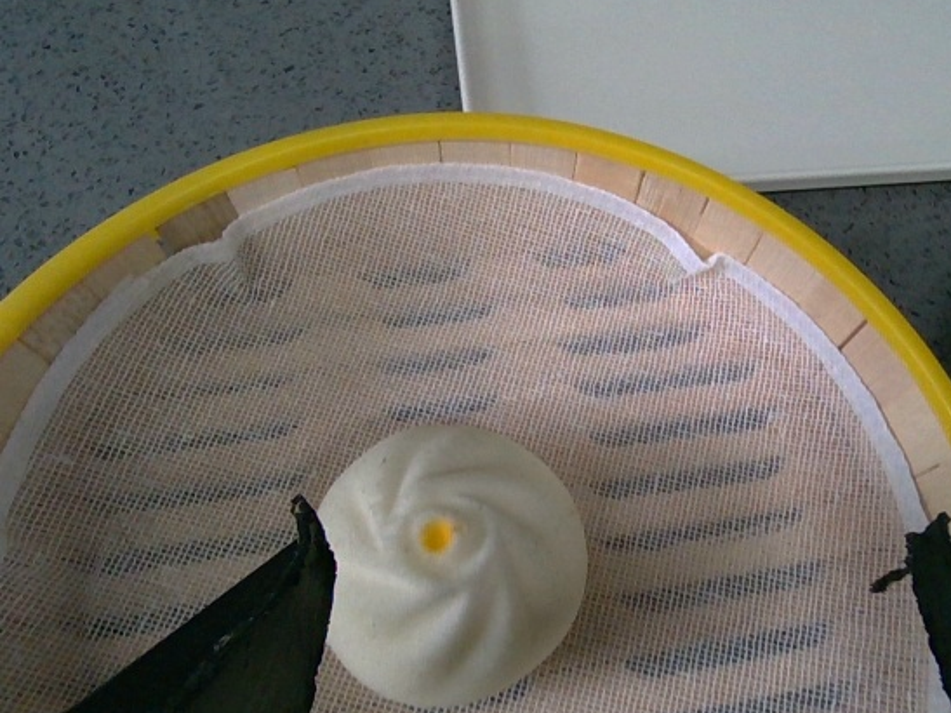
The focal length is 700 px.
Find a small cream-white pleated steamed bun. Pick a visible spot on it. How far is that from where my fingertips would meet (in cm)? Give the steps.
Where the fingertips would meet: at (615, 554), depth ≈ 10.2 cm
Small cream-white pleated steamed bun: at (454, 529), depth ≈ 12.5 cm
Ahead = object depth − fingertip depth = 12.5 − 10.2 = 2.3 cm
Right of the fingertips ≈ -2.7 cm
Down from the fingertips ≈ 0.0 cm
Total distance = √(ahead² + right² + down²) = √(2.3² + (-2.7)² + 0.0²) = 3.5 cm
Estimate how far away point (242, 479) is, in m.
0.16
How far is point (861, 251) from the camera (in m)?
0.24
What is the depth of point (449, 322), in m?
0.18
